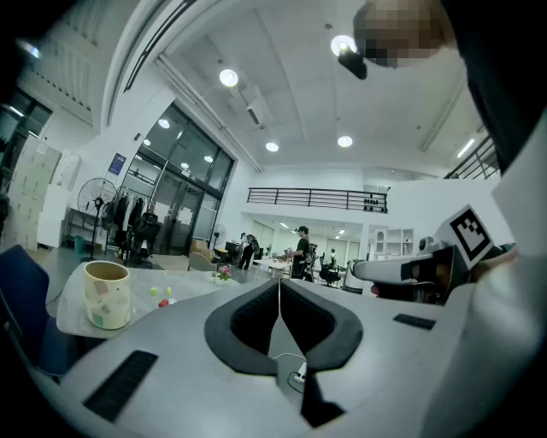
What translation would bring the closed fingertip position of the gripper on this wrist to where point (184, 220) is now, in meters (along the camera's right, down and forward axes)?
(-3.179, 0.057, 3.723)

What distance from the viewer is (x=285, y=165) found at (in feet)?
20.793

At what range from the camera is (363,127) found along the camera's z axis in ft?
11.978

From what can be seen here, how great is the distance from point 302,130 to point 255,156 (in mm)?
2736

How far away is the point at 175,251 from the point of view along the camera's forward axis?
3557 millimetres

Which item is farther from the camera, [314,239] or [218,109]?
[314,239]

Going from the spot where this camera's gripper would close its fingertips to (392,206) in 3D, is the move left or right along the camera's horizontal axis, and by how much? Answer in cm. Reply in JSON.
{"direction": "right", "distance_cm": 405.6}

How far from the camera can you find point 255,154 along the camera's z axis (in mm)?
6269

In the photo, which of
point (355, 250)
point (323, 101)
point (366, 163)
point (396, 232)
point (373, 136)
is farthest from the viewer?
point (355, 250)

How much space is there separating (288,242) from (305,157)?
466.5 cm

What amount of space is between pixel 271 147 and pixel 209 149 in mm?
2529

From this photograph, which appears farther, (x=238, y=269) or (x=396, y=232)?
(x=238, y=269)

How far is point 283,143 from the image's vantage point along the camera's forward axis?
17.628ft

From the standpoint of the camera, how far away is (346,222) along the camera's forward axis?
448.4 centimetres

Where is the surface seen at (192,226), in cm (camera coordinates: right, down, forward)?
(-304.7, 33.2, 415.2)

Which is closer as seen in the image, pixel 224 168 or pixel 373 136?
pixel 373 136

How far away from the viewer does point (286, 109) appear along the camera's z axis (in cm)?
379.7

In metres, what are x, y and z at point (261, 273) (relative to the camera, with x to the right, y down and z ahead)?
(-0.600, 2.063, 4.481)

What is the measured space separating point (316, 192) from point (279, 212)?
1.816m

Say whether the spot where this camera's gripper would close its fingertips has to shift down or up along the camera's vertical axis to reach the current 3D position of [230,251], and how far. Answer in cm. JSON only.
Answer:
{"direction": "down", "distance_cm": 130.3}

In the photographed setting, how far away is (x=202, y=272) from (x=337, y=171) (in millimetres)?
6004

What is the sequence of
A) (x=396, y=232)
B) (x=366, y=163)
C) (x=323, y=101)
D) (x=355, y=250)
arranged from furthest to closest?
(x=355, y=250) > (x=366, y=163) > (x=323, y=101) > (x=396, y=232)

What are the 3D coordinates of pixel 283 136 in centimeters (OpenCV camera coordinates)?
(24.9, -347.6, 503.3)

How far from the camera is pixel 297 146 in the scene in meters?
5.412

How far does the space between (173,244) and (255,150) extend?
549.8cm

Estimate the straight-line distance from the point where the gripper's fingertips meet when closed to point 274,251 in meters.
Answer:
7.720

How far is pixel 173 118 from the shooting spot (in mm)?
2831
